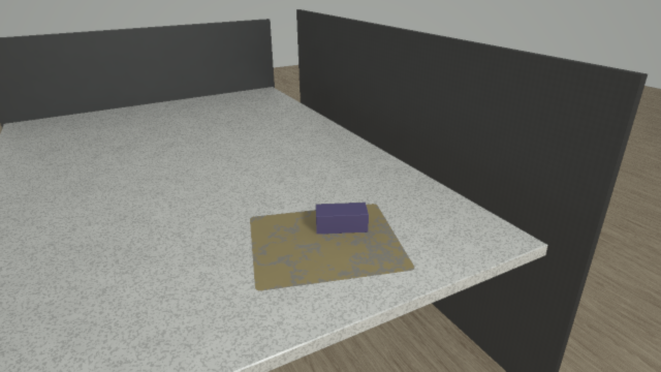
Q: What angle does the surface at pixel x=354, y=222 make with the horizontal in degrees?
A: 90
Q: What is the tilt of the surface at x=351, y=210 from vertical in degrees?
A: 89
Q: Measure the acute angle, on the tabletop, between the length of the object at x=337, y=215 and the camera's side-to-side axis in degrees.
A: 3
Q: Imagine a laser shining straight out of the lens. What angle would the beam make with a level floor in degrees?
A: 26
